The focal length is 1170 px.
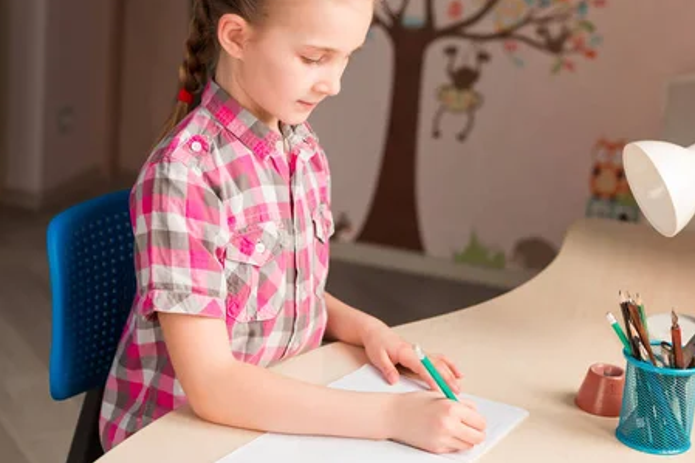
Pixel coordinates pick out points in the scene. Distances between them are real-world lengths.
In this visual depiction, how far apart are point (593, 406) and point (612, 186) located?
2.51 metres

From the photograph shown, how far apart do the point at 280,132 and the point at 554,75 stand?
2425 millimetres

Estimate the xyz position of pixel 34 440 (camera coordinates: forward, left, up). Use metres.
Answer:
(2.79, 0.73, -0.49)

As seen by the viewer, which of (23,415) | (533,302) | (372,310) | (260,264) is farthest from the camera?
(372,310)

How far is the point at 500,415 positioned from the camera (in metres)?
1.39

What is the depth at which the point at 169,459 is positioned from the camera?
124 cm

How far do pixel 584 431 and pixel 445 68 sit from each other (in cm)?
265

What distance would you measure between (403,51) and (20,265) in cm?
145

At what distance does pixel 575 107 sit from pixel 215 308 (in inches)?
105

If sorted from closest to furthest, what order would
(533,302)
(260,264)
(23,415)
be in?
(260,264) < (533,302) < (23,415)

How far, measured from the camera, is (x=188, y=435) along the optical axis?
1.29 m

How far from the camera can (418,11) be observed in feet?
12.7

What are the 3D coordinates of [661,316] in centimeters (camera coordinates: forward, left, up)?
(169, -46, -12)

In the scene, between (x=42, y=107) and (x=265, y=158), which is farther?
(x=42, y=107)

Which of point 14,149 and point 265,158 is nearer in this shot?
point 265,158

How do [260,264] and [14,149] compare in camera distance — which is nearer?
[260,264]

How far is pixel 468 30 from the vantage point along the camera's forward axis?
384 cm

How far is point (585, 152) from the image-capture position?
3.81 meters

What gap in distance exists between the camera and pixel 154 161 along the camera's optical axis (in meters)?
1.37

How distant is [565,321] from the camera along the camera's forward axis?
1728 mm

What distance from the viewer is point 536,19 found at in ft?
12.3

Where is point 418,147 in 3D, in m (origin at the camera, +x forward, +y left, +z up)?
(4.01, -0.24, 0.29)

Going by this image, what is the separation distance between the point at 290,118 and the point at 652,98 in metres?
2.53
